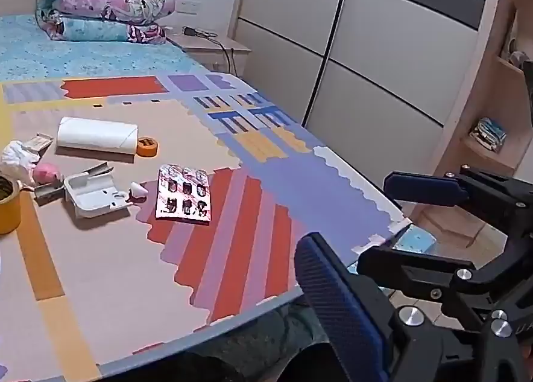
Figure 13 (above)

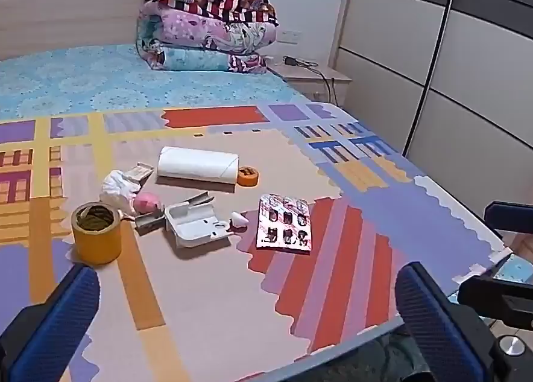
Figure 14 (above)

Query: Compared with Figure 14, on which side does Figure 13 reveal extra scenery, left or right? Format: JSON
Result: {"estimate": "right"}
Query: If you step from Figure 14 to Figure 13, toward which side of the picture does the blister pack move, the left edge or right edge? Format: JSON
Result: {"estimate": "left edge"}
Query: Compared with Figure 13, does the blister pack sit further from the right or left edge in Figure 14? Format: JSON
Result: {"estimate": "left"}
